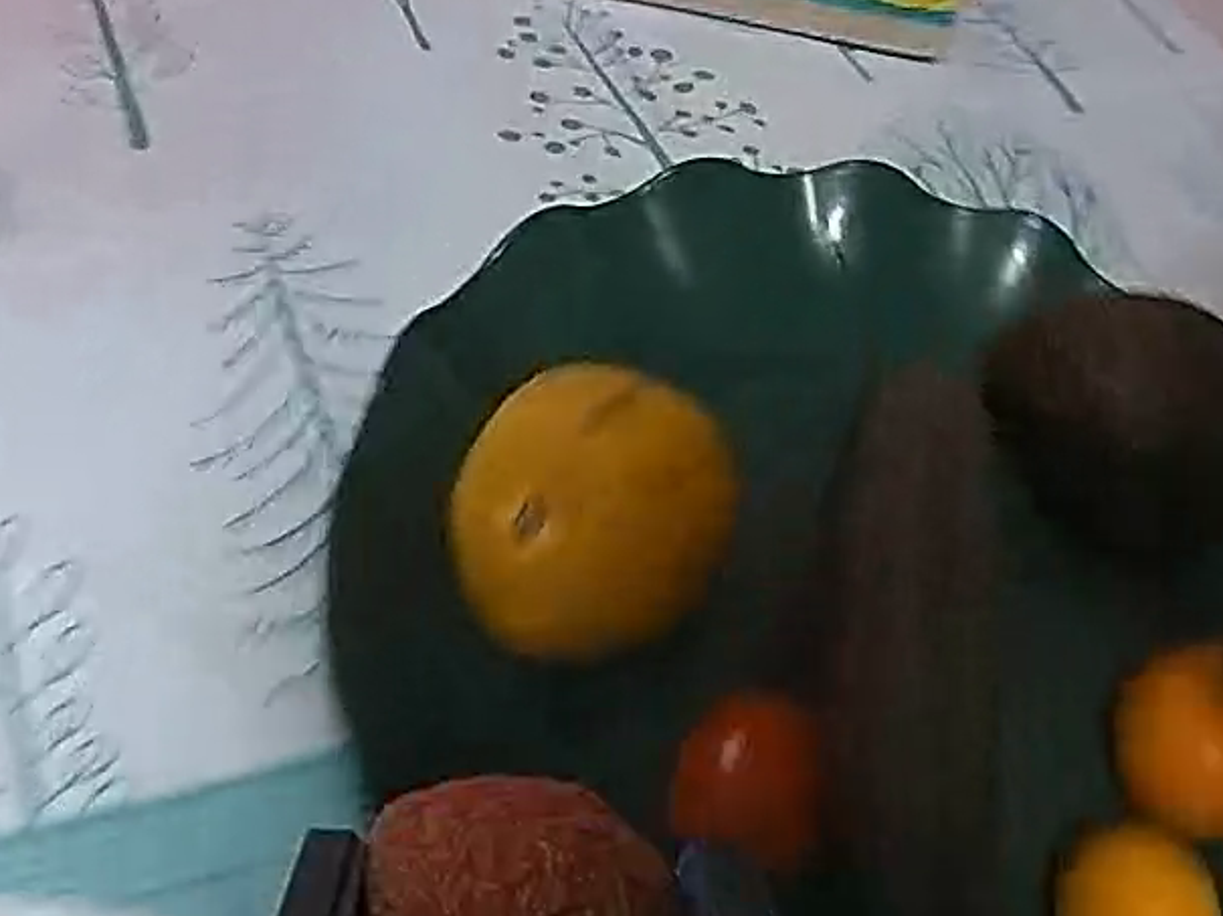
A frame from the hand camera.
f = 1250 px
To get to the yellow-orange citrus located at <589, 510>, what vertical direction in the photo does the dark green plate located at <716, 241> need to move in?
Answer:
down
what's the camera-frame offset from the long dark fruit located at <906, 662> to the yellow-orange citrus located at <589, 510> (left/right, up/down, forward/back)?
Answer:
left 2.2 in, up 1.0 in and forward 0.2 in
Vertically in the image, from the yellow-orange citrus located at <589, 510> to the small tomato located at <748, 777>: up or down?
Answer:
down
